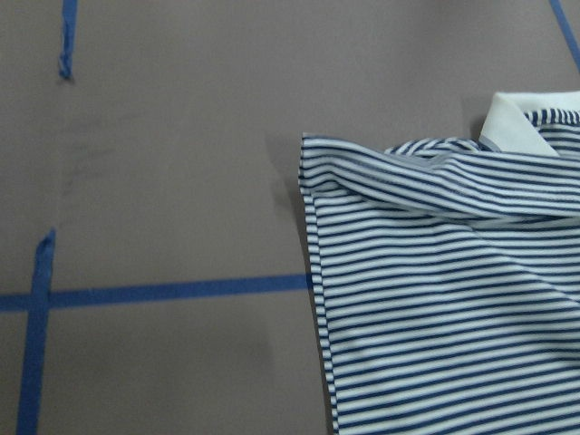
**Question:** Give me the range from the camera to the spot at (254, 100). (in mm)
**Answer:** About 310 millimetres

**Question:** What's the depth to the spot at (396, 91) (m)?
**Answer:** About 0.324 metres

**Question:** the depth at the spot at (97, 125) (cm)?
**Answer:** About 29.1 centimetres

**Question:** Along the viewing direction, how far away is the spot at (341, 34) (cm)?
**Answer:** About 34.1 centimetres

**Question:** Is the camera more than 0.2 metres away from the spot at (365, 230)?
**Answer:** Yes

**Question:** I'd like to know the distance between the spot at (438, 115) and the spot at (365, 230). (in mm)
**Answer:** About 114 millimetres

